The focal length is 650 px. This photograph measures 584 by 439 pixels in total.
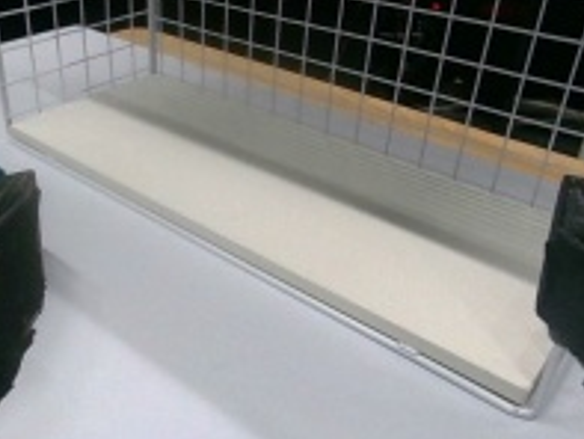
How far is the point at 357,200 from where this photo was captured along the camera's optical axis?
41.2 cm

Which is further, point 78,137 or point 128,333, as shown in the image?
point 78,137

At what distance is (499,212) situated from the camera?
0.41m

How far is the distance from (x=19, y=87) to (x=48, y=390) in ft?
1.21

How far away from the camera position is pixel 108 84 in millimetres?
554

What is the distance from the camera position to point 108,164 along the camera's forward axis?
0.42 meters

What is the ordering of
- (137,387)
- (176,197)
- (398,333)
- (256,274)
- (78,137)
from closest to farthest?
(137,387) → (398,333) → (256,274) → (176,197) → (78,137)

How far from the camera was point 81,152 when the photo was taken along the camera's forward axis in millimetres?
438

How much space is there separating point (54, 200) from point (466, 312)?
0.26 meters

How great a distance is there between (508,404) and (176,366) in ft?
0.48

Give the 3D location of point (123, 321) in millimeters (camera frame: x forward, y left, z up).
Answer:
(321, 85, -51)

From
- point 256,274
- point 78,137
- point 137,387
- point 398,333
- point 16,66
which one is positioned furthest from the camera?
point 16,66

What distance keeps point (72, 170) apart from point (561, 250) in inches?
15.52

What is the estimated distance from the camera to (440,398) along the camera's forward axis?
0.983 feet

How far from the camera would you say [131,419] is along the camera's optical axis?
27.2 centimetres

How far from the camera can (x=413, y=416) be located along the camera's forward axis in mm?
289

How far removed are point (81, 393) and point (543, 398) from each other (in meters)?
0.20

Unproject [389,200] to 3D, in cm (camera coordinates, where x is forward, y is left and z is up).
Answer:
(41.5, -6.0, 1.3)

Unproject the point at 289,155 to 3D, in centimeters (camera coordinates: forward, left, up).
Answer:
(45.4, 0.3, 4.5)

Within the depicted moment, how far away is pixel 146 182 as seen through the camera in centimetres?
40.9

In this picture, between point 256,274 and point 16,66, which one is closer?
point 256,274

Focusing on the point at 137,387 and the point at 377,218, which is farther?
the point at 377,218

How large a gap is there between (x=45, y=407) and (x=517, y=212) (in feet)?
0.97
